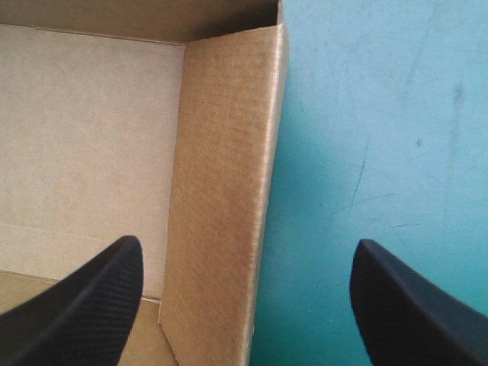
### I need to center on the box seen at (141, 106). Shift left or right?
Left.

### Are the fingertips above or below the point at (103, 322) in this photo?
Above.

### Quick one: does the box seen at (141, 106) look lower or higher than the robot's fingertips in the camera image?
Higher.

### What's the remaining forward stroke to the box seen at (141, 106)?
15.1 cm.

